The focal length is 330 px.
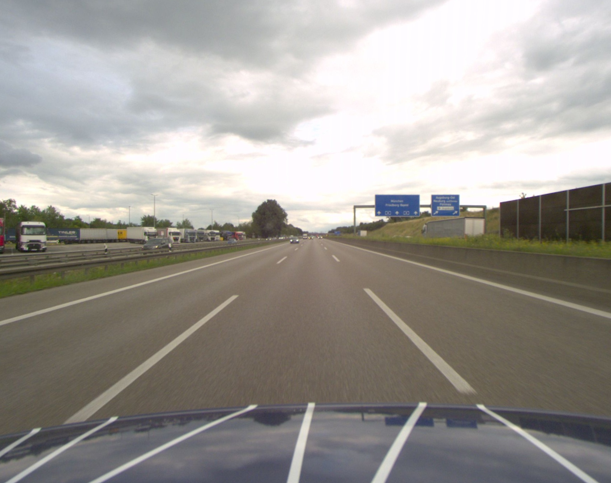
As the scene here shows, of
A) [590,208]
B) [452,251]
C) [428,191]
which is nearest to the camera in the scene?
[452,251]

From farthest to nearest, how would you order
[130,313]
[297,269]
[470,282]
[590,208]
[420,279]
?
[590,208], [297,269], [420,279], [470,282], [130,313]

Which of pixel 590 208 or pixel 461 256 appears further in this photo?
pixel 590 208

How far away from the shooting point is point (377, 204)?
210 feet

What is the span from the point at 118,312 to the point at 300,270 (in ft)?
28.3

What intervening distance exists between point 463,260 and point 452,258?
104cm

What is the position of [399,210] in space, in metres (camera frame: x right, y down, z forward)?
(18.34, -6.12, 63.79)

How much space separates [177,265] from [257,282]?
10810 mm

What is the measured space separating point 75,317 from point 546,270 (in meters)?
11.2

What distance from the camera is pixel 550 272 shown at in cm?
799

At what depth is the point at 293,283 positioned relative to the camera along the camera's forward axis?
37.6 feet

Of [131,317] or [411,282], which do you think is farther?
[411,282]

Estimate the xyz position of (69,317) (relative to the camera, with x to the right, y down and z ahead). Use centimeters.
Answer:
(-524, 169, 744)

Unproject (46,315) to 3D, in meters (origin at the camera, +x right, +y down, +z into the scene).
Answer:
(-5.94, 1.69, 7.68)

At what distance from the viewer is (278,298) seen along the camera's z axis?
8.70 meters

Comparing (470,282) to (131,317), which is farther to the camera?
(470,282)

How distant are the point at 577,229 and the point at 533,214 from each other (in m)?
8.50

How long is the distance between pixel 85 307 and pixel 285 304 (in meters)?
5.15

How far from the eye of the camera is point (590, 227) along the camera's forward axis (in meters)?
37.1

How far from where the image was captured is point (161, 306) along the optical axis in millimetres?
8325

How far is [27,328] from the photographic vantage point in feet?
21.7

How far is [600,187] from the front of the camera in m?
35.8

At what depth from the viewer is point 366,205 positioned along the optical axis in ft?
211
